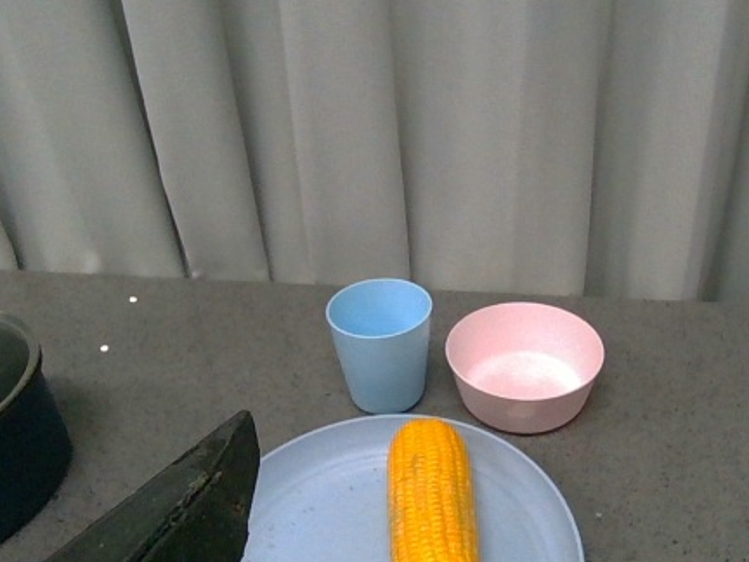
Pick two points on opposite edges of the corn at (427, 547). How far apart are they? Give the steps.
Real span ≈ 4.7 cm
Opposite edges: (392, 550), (477, 545)
Span in the image = √((477 − 392)² + (550 − 545)²) = 85 px
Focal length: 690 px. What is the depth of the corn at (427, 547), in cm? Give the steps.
Distance = focal length × real span / span in the image = 690 × 4.7 / 85 = 38.2 cm
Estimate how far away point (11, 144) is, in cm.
64.1
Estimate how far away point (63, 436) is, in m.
0.490
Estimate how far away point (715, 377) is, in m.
0.572
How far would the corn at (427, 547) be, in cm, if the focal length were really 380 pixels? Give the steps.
Distance = focal length × real span / span in the image = 380 × 4.7 / 85 = 21.0 cm
